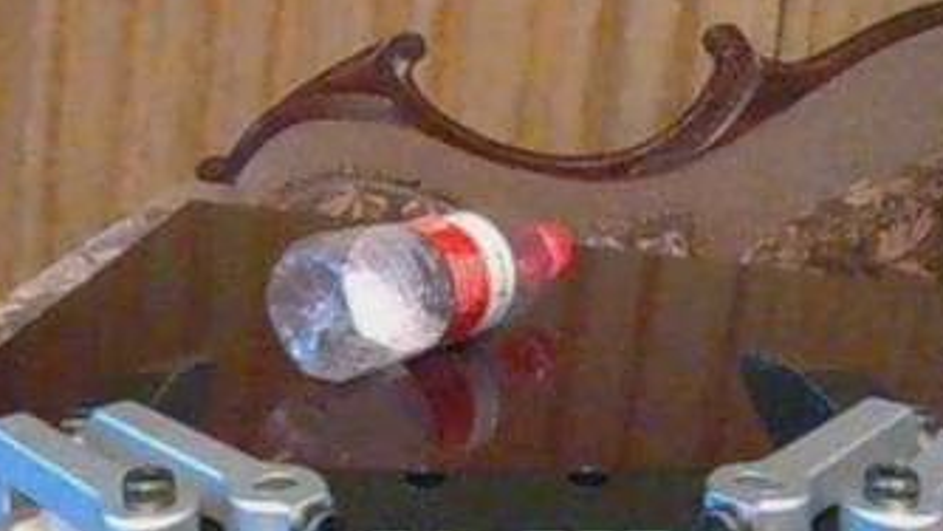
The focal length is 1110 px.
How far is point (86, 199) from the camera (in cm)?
250.7
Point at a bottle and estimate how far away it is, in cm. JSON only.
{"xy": [368, 297], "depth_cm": 48.1}
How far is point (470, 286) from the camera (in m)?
0.520
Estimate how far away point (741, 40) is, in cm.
195.1
